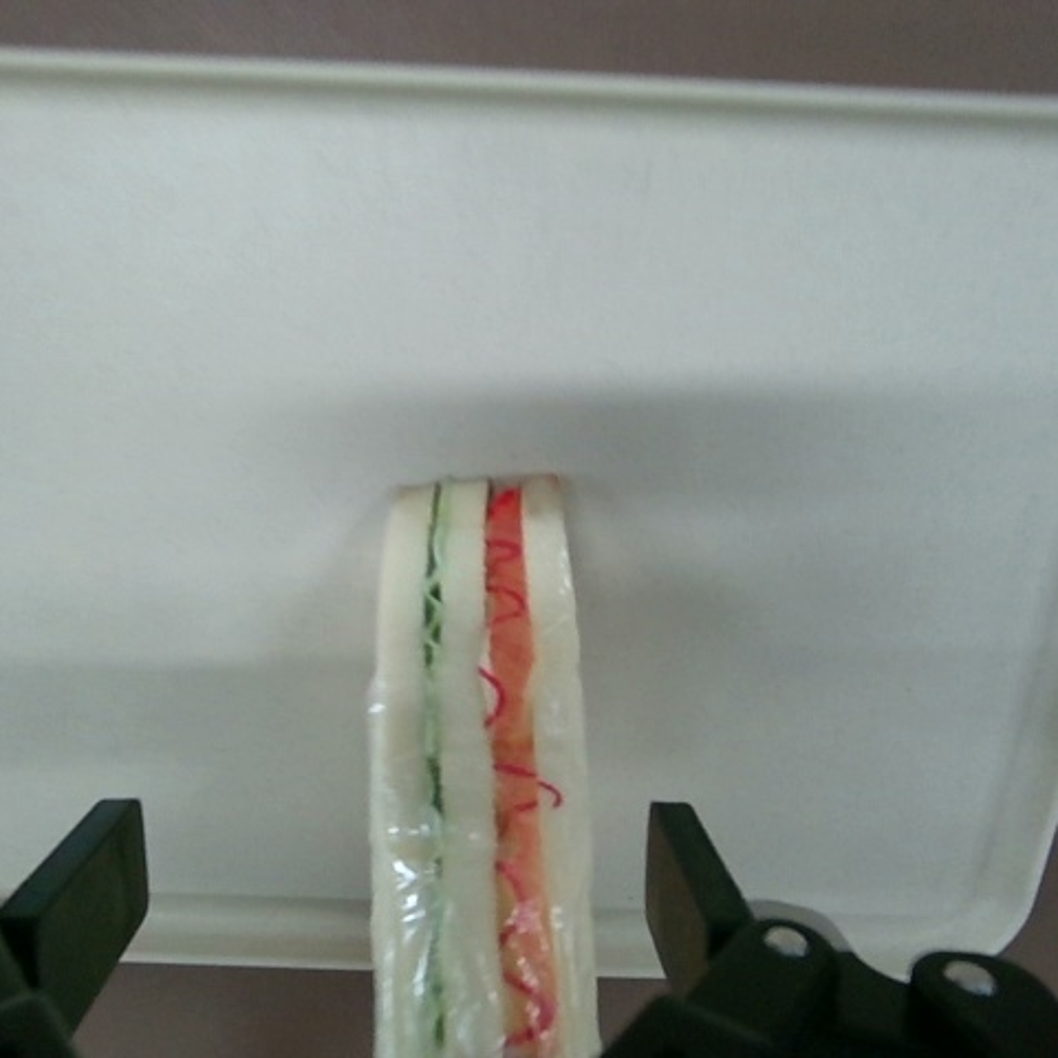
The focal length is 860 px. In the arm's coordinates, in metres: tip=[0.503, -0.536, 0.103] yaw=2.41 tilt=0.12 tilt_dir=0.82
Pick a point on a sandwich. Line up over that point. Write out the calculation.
Sandwich: at (483, 772)
Going straight down, the gripper lands at: (414, 715)
Gap right in the picture ≈ 0.016 m
Gap up in the picture ≈ -0.010 m
Picture right, in the arm's axes = (cos(yaw), sin(yaw)) = (cos(2.41), sin(2.41)) = (-0.744, 0.668)
Picture up, in the arm's axes = (-sin(yaw), cos(yaw)) = (-0.668, -0.744)
Move = gap right * picture right + gap up * picture up = 0.016 * (-0.744, 0.668) + (-0.010) * (-0.668, -0.744) = (-0.005, 0.018) m
Target = tip + move = (0.503, -0.536) + (-0.005, 0.018) = (0.498, -0.518) m
Distance to move = sqrt((-0.005)^2 + 0.018^2) = 0.019 m
Lined up to begin with (within 0.02 m)? 0.019 < 0.02, so yes
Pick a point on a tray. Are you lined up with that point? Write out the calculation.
Tray: at (89, 329)
Going straight down, the gripper lands at: (414, 715)
Gap right in the picture ≈ -0.088 m
Gap up in the picture ≈ 0.088 m
Picture right, in the arm's axes = (cos(yaw), sin(yaw)) = (cos(2.41), sin(2.41)) = (-0.744, 0.668)
Picture up, in the arm's axes = (-sin(yaw), cos(yaw)) = (-0.668, -0.744)
Move = gap right * picture right + gap up * picture up = -0.088 * (-0.744, 0.668) + 0.088 * (-0.668, -0.744) = (0.007, -0.124) m
Target = tip + move = (0.503, -0.536) + (0.007, -0.124) = (0.510, -0.660) m
Distance to move = sqrt(0.007^2 + (-0.124)^2) = 0.124 m
Lined up (within 0.02 m)? 0.124 >= 0.02, so no
